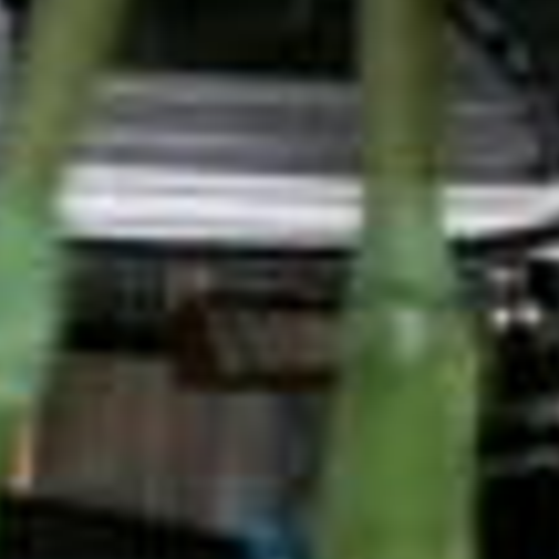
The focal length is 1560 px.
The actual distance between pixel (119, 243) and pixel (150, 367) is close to 1.7 meters.
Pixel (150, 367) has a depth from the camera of 2.2 meters.
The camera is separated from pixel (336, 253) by 0.6 meters.
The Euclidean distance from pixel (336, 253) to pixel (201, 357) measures 1.1 meters.
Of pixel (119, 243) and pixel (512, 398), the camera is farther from pixel (512, 398).
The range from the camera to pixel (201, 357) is 1.7 meters.
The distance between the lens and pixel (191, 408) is 2.2 meters.
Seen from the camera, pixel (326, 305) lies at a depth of 1.6 meters.
